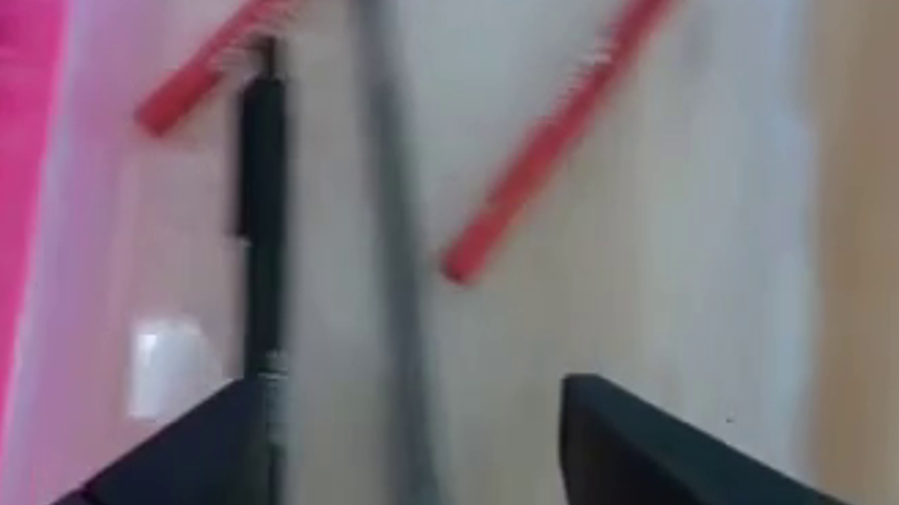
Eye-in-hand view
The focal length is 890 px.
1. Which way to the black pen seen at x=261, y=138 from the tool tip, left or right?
Left
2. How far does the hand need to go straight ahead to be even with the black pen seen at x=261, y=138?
Approximately 88 millimeters
